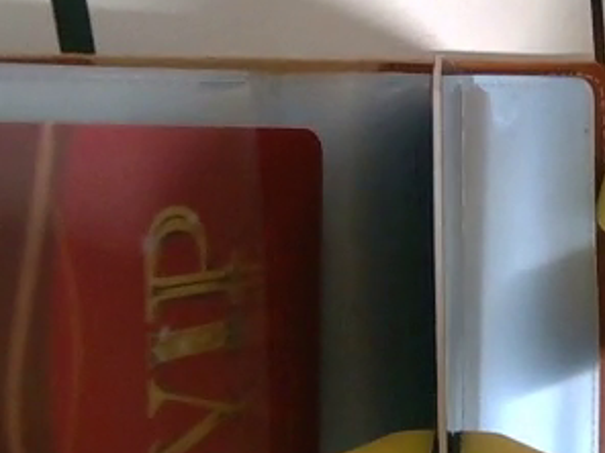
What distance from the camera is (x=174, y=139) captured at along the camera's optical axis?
95 millimetres

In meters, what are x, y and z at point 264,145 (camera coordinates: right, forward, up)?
(-0.004, 0.101, 0.010)

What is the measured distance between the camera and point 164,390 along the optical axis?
9.4 cm

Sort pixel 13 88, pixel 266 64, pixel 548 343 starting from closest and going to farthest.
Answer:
pixel 13 88 < pixel 266 64 < pixel 548 343

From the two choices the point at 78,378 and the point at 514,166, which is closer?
the point at 78,378

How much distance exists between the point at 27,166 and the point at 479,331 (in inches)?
2.70

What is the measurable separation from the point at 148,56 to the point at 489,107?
2.04 inches

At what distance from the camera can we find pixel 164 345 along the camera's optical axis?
9.3cm

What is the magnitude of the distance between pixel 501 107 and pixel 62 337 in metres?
0.072

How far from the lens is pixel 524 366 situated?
0.129 metres

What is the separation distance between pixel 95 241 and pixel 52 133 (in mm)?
12

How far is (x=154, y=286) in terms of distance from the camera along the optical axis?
0.092 meters

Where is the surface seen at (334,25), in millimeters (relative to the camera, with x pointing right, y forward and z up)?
(5, 114, 29)

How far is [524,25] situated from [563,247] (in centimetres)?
4.0

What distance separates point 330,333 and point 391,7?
0.162 ft

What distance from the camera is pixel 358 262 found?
0.111 metres

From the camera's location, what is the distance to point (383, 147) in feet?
0.374

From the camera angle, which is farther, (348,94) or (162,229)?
(348,94)

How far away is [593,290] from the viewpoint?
137 millimetres

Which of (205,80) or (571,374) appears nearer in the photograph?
(205,80)

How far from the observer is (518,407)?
128 millimetres

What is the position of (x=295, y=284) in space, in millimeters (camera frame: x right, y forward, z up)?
(-1, 104, -7)

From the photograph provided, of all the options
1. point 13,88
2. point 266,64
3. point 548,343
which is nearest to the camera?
point 13,88
